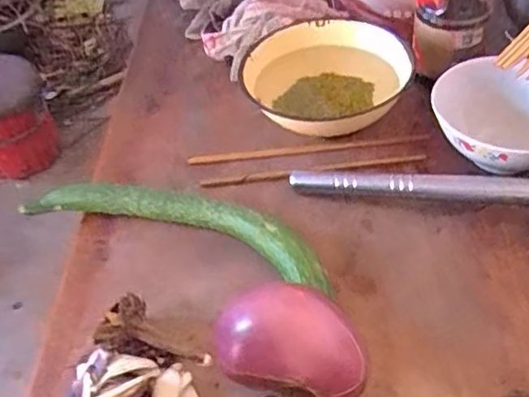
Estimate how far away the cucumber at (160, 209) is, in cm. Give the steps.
Edges: (23, 205), (333, 288)
Real size ≈ 30.5 cm
Size in the image = √((333 − 23)² + (288 − 205)²) = 321 px
Focal length ≈ 600 px
Distance from the camera = focal length × real size ÷ size in the image = 600 × 30.5 ÷ 321 = 57.0 cm
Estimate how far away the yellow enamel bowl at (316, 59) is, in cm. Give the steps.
Edges: (240, 77), (413, 77)
Real size ≈ 18.9 cm
Size in the image = 413 − 240 = 173 px
Distance from the camera = focal length × real size ÷ size in the image = 600 × 18.9 ÷ 173 = 65.5 cm
